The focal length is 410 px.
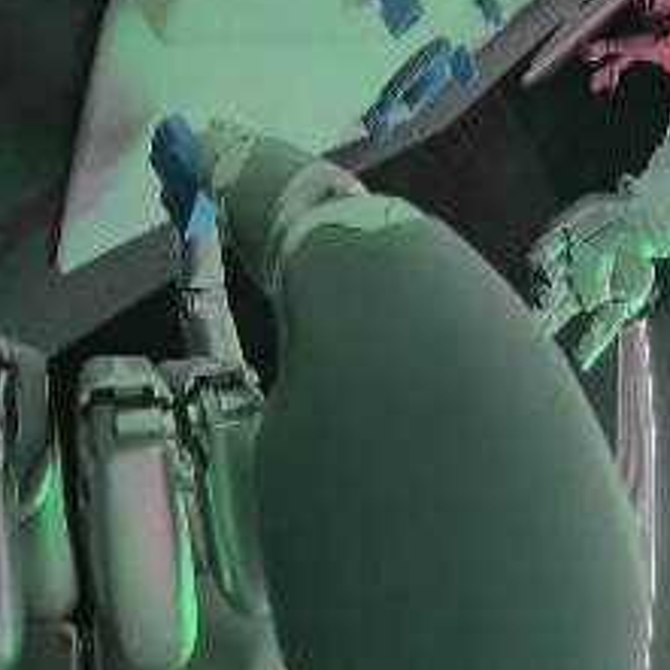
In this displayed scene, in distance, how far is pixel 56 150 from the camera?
4.24 inches

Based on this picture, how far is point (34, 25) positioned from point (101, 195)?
0.074 m

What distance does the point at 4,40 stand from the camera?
6.5 centimetres

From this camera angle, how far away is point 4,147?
0.089m

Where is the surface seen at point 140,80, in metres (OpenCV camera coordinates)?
(-0.058, -0.062, 0.106)

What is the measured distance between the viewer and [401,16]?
0.114 metres

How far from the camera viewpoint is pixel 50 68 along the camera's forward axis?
8.2cm

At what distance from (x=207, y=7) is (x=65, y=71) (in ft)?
0.147

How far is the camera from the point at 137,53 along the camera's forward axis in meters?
0.096

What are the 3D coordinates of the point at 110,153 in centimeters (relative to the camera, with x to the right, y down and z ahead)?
(-7.6, -5.0, 12.2)

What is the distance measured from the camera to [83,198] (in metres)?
0.130

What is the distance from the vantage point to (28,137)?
94 mm

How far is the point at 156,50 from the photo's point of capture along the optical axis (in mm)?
100

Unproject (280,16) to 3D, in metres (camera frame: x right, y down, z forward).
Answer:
(-0.014, -0.070, 0.099)
